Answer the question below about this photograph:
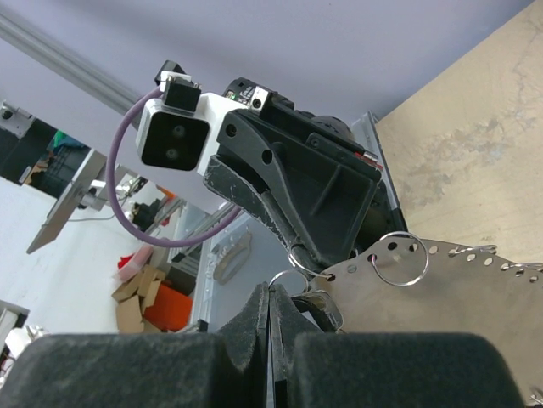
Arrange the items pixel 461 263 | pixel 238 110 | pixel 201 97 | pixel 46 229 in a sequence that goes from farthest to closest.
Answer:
pixel 46 229 → pixel 201 97 → pixel 238 110 → pixel 461 263

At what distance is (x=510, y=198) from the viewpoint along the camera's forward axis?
445 millimetres

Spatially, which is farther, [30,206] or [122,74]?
[30,206]

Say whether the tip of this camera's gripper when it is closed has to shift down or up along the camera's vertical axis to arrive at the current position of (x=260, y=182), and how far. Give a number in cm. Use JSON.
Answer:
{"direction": "up", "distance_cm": 4.1}

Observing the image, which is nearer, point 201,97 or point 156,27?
point 201,97

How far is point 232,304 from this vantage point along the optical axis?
2.630ft

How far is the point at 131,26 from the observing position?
2.113ft

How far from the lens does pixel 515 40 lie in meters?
0.558

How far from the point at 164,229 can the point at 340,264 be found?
1.740 meters

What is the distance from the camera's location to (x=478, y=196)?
479mm

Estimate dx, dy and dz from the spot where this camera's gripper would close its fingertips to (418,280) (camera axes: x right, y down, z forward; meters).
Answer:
(0.064, 0.004, 0.009)

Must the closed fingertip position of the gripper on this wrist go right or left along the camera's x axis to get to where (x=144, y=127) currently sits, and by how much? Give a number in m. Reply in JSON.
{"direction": "left", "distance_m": 0.084}

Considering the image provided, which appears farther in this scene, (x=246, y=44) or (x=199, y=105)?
(x=246, y=44)

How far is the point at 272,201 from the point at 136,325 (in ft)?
8.194

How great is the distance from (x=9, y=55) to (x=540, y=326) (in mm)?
1005

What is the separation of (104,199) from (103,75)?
0.576 metres

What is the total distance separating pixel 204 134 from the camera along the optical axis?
25.9 cm

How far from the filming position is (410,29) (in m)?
0.631

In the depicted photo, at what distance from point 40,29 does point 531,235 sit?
2.667 ft

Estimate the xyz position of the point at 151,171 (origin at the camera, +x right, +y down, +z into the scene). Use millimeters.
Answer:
(-361, -98, 1110)

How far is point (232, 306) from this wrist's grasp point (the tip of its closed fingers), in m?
0.685

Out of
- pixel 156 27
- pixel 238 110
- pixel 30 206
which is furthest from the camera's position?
pixel 30 206

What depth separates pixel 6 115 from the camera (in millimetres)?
1022

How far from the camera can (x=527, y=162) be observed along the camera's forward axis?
450 millimetres

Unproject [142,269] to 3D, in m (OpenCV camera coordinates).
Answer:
(-0.929, 0.473, 2.642)

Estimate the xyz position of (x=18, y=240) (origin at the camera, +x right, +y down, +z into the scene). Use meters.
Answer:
(-1.690, 0.247, 2.446)

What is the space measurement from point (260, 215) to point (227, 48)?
1.775ft
